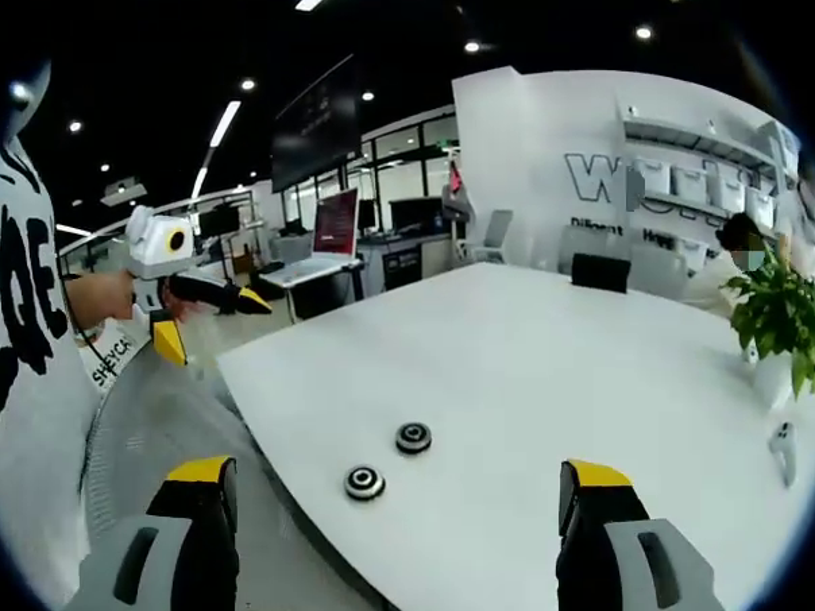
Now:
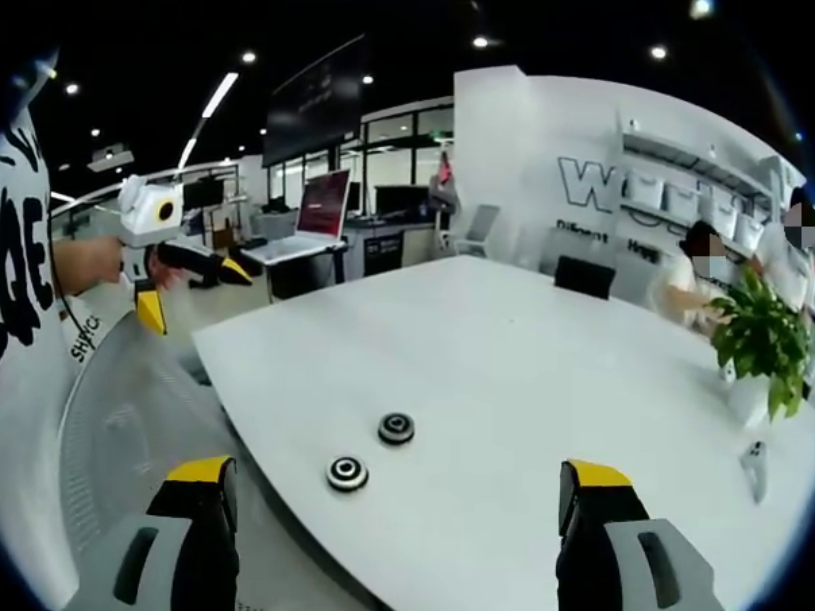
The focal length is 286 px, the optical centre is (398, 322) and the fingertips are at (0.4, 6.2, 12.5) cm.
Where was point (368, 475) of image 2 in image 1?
[385, 483]
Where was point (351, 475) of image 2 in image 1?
[368, 484]
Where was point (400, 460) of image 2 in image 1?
[416, 468]
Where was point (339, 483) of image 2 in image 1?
[356, 492]
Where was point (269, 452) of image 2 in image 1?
[291, 468]
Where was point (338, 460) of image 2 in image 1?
[354, 471]
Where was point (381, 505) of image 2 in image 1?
[397, 512]
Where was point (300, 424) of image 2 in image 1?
[320, 438]
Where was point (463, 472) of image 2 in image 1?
[478, 478]
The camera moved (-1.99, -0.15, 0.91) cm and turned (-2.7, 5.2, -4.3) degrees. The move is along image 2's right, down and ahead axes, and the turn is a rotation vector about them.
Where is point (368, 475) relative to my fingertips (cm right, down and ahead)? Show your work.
Match in image 1: (385, 483)
Lens distortion: noticeable, but triangulation still works here
With the camera's turn undone = (385, 483) rotated by (2.7, -5.2, 4.3) degrees = (348, 465)
Shift in x = 348 - 368 = -20 px
Pixels from centre = 348 - 398 = -50 px
Depth = (focal length * move right - pixels from centre * move ahead) / shift = (286 * (-1.99) - (-50) * 0.91) / (-20) = (-569.14 - (-45.5)) / (-20) = -523.64 / (-20) = 26.2 cm
Right of the camera ~ -3.1 cm
Down from the camera ~ 15.7 cm
Offset = (right, down, depth) - fingertips = (-3.1, 15.7, 26.2) - (0.4, 6.2, 12.5) = (-3.5, 9.5, 13.7) cm
Between the fingers? no
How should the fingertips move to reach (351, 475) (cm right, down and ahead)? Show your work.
Match in image 1: (368, 484)
Lens distortion: noticeable, but triangulation still works here
With the camera's turn undone = (368, 484) rotated by (2.7, -5.2, 4.3) degrees = (331, 465)
Shift in x = 331 - 351 = -20 px
Pixels from centre = 331 - 398 = -67 px
Depth = (focal length * move right - pixels from centre * move ahead) / shift = (286 * (-1.99) - (-67) * 0.91) / (-20) = (-569.14 - (-60.97)) / (-20) = -508.17 / (-20) = 25.4 cm
Right of the camera ~ -4.7 cm
Down from the camera ~ 15.4 cm
Offset = (right, down, depth) - fingertips = (-4.7, 15.4, 25.4) - (0.4, 6.2, 12.5) = (-5.1, 9.2, 12.9) cm
Between the fingers? no
